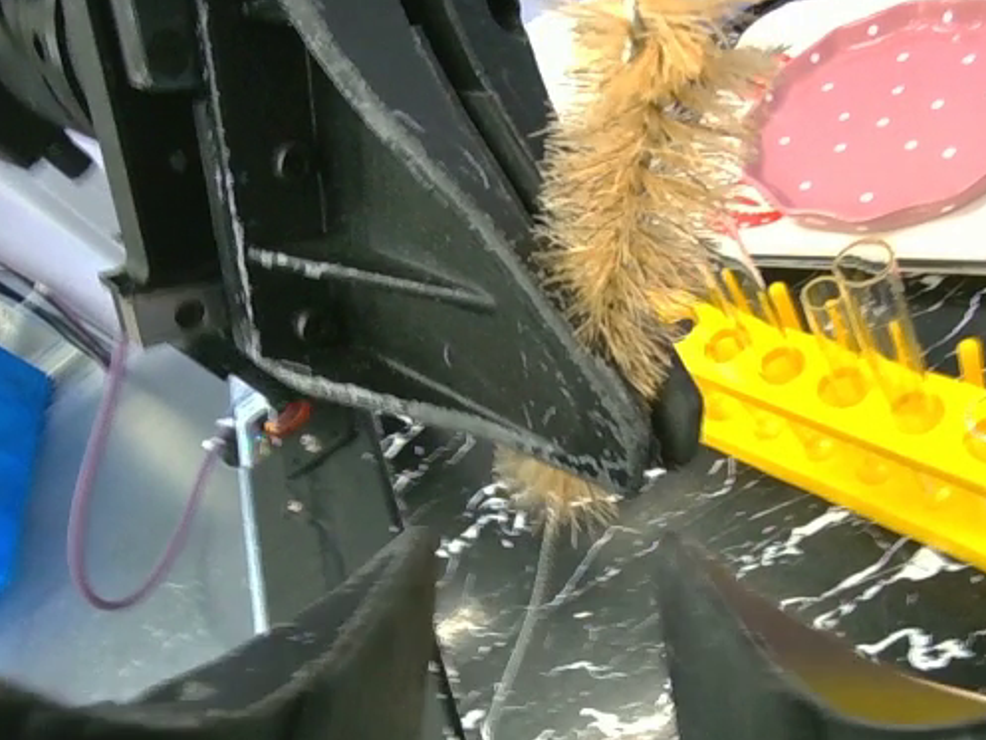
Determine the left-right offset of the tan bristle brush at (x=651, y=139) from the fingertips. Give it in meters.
right by 0.014 m
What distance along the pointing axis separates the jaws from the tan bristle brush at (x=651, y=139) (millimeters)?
11 mm
